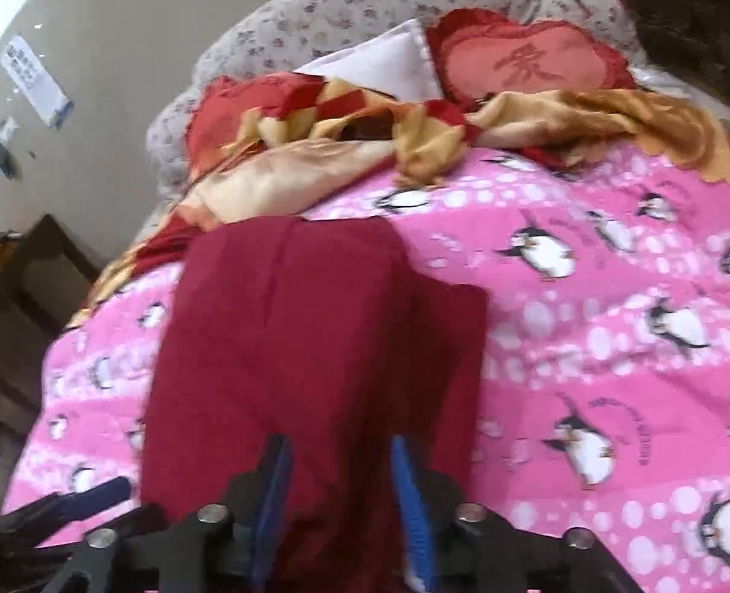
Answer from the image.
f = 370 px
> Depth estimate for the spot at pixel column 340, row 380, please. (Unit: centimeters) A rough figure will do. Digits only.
16
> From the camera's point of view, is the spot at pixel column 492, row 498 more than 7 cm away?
yes
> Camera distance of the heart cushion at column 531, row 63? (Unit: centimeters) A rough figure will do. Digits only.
56
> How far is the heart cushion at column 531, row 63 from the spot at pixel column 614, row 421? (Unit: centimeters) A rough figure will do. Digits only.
68
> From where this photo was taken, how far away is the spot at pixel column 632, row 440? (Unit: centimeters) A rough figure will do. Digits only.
16
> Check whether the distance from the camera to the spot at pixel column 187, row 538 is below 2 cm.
no
